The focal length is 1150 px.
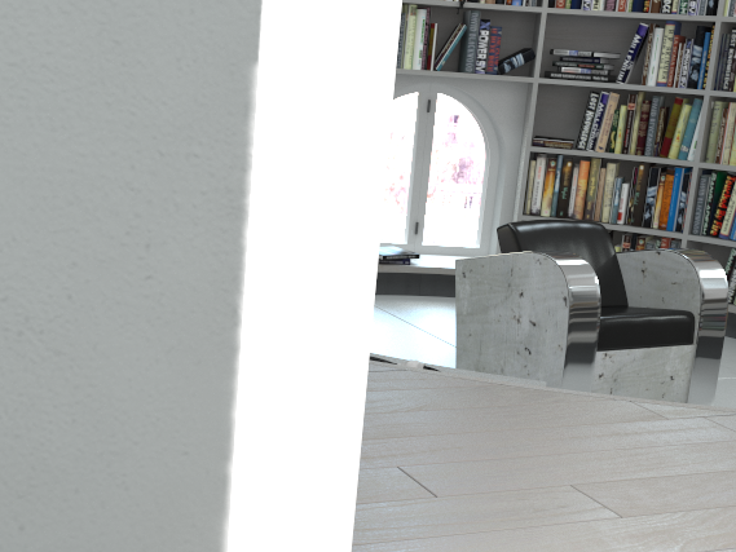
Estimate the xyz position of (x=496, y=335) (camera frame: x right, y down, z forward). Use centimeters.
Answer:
(51, 24, 466)

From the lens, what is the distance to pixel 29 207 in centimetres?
111

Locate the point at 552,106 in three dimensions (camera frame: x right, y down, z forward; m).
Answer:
(1.07, -0.99, 6.88)

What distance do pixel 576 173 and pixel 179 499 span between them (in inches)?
222

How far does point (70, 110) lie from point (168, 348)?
0.89 ft

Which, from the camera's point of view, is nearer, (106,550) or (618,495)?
(106,550)

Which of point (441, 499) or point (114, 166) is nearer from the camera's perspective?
point (114, 166)

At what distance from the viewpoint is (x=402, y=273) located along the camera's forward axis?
6681mm

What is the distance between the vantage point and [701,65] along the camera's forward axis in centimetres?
638

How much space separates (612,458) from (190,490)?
0.98 meters

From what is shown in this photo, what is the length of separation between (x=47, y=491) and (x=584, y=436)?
3.92 ft

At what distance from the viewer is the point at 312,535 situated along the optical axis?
1.34 metres

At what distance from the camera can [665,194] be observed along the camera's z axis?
6505mm

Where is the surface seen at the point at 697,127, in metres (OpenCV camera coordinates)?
(1.76, -0.79, 6.41)

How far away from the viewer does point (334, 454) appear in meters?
1.33

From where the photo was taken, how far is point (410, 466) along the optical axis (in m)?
1.88

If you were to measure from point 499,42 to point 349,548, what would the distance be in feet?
18.0

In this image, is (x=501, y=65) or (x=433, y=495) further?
(x=501, y=65)

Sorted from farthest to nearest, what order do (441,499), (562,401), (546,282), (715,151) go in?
(715,151)
(546,282)
(562,401)
(441,499)

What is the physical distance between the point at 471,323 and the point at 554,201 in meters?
2.09

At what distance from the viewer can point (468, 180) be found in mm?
34292

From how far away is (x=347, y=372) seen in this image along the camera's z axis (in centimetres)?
131

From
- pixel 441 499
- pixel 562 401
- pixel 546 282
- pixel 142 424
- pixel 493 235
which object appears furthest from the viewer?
pixel 493 235
